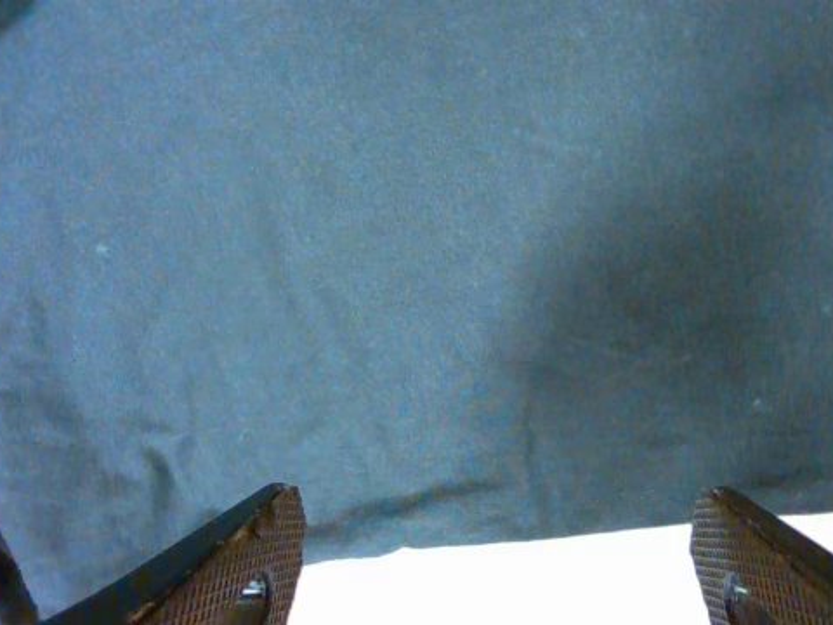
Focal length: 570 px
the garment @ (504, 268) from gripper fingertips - 10.8 centimetres
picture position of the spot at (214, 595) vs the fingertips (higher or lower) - lower
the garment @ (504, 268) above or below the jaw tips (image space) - above
